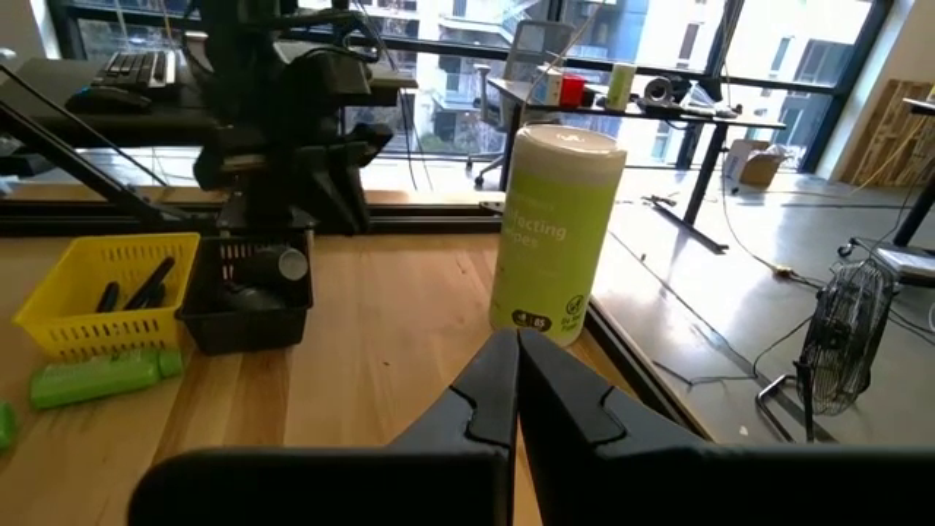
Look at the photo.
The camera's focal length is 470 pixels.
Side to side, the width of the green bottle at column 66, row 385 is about 3.1 cm.
